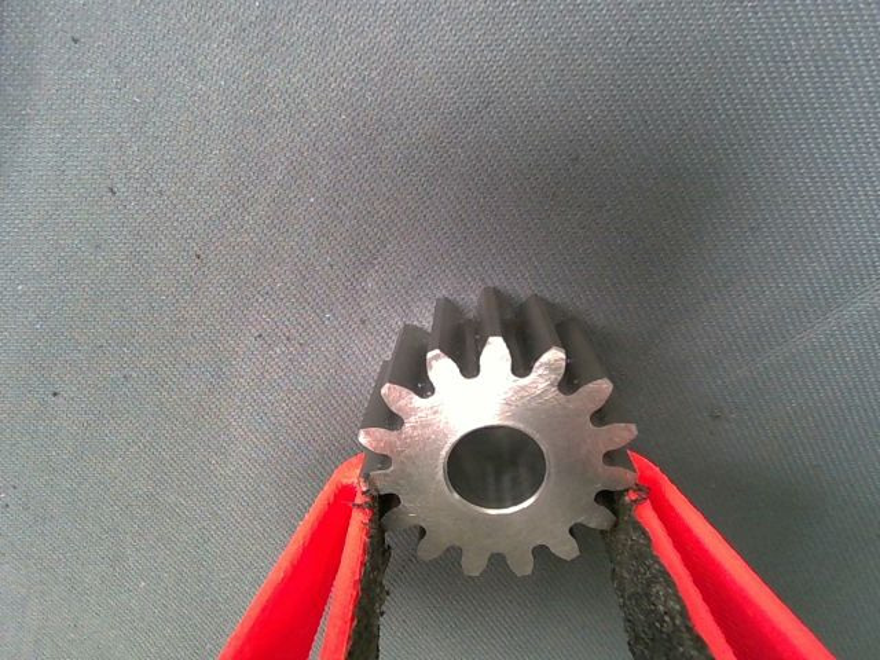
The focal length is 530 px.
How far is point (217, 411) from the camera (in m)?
0.10
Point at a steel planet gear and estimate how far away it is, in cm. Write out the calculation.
Position in the image: (502, 464)
Opposite edges: (459, 311), (532, 551)
Span in the image = sqrt((532 - 459)^2 + (551 - 311)^2) = 251 px
Actual span: about 4.1 cm
Distance = focal length * actual span / span in the image = 530 * 4.1 / 251 = 8.7 cm
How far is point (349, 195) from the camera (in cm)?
9.0
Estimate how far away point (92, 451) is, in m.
0.11
